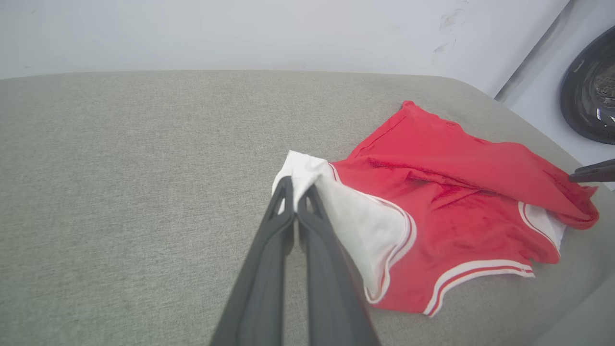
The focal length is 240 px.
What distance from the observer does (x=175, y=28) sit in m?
0.516

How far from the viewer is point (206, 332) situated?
0.165 meters

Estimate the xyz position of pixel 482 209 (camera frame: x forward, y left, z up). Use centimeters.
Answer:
(28.1, -21.4, -5.6)

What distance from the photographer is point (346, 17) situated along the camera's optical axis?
0.620 m

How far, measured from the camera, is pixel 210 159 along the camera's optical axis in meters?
0.263

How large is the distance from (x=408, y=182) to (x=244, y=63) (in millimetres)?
524

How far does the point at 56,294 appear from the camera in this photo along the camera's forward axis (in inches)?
6.19

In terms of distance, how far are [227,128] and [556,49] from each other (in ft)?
4.206

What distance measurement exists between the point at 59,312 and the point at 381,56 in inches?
33.18

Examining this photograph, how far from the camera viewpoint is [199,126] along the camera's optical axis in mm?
298

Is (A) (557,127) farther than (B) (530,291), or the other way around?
(A) (557,127)

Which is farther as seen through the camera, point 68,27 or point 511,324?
point 68,27

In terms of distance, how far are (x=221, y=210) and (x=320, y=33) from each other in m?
0.576

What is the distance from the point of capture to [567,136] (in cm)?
95.0

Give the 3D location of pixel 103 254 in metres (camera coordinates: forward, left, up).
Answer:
(0.181, 0.161, -0.072)

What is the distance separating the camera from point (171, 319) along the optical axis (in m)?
0.164

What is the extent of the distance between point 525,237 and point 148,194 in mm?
406

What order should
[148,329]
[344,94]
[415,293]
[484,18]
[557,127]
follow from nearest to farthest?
1. [148,329]
2. [415,293]
3. [344,94]
4. [484,18]
5. [557,127]

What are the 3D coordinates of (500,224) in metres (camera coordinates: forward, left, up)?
(0.268, -0.227, -0.070)

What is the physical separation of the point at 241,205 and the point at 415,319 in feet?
0.622

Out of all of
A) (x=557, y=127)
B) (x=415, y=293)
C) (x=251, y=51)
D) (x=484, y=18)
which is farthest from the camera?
(x=557, y=127)

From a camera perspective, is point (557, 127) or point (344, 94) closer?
point (344, 94)

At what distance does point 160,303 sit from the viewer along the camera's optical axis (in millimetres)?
169
